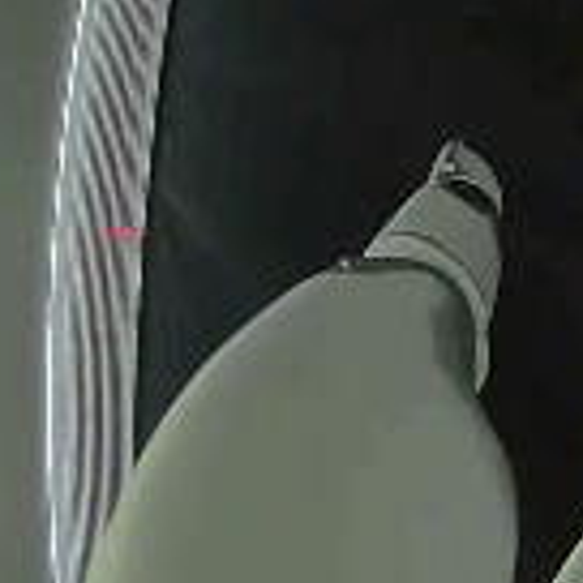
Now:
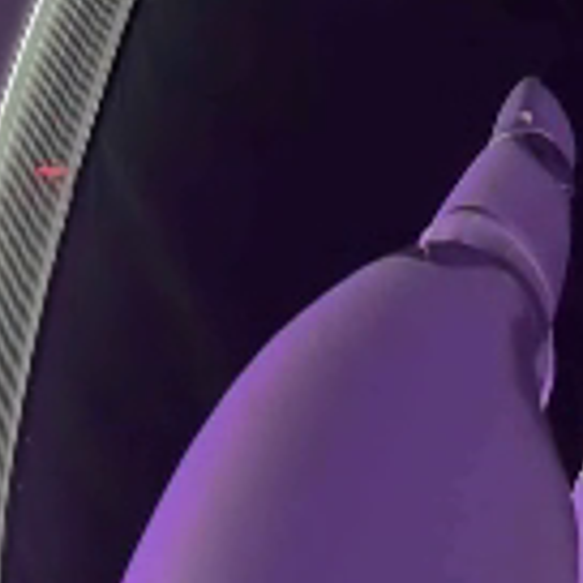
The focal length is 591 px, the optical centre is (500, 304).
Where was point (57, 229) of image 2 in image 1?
[135, 287]
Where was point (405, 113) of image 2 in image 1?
[467, 97]
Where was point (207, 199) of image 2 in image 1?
[281, 226]
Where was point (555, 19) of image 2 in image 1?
out of view
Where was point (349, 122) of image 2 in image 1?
[411, 118]
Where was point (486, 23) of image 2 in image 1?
out of view
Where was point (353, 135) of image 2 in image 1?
[418, 131]
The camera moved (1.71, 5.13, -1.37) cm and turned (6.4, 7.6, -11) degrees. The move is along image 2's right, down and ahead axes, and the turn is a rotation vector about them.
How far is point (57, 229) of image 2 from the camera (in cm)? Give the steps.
Same point in image 1: (135, 287)
Lens distortion: too large to triangulate
Estimated depth ≈ 97.6 cm
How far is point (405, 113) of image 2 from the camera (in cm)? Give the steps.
Same point in image 1: (467, 97)
Lens distortion: too large to triangulate
Estimated depth ≈ 64.3 cm
